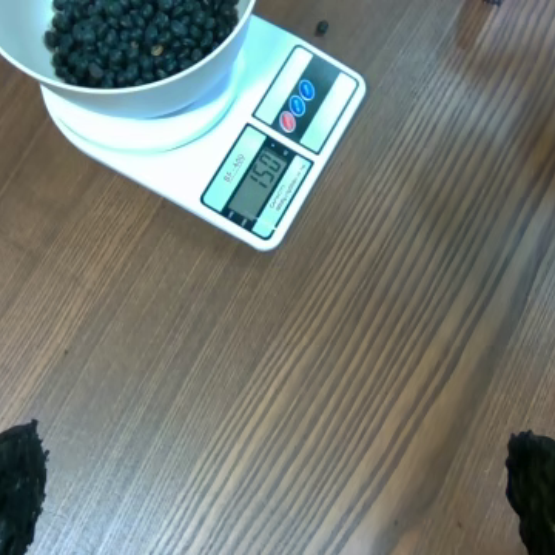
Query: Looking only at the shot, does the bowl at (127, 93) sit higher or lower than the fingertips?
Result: higher
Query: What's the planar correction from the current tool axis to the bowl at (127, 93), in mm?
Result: 86 millimetres to the left, 44 millimetres up
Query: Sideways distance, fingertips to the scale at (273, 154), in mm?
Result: 11 millimetres to the left
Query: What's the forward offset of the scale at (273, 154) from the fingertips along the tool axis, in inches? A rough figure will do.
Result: 11 inches
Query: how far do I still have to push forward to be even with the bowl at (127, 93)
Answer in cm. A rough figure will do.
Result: 21 centimetres
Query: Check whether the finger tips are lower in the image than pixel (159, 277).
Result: yes
